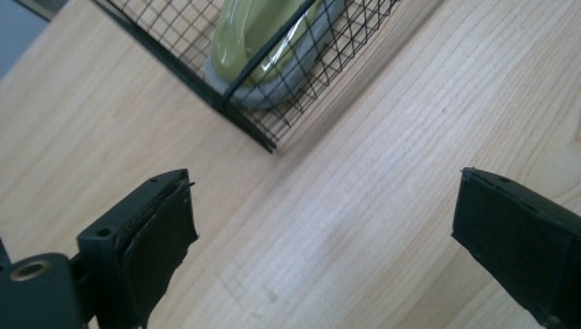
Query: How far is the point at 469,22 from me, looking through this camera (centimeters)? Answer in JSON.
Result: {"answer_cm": 19.7}
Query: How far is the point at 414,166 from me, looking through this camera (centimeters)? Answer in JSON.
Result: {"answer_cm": 18.7}
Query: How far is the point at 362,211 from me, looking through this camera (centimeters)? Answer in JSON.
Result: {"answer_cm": 19.1}
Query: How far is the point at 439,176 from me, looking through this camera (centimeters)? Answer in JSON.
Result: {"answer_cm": 18.2}
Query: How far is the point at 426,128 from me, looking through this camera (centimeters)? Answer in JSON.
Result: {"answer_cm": 19.0}
